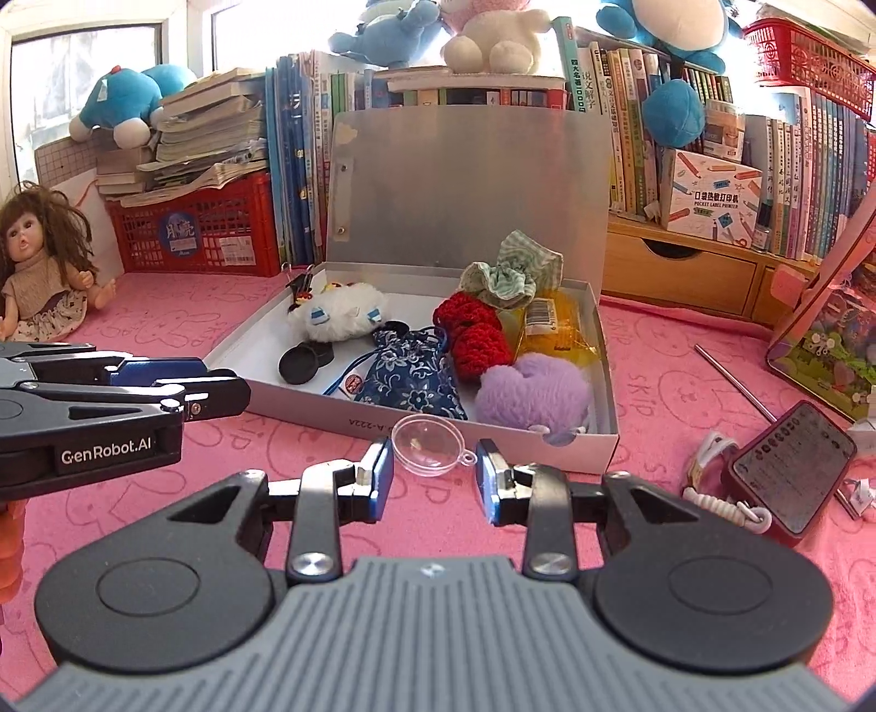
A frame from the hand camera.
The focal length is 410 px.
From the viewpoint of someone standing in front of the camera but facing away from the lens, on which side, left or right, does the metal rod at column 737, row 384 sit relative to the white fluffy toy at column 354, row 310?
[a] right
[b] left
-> a
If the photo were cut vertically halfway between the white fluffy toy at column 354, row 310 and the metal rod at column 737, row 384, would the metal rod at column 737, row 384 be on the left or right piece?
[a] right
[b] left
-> a
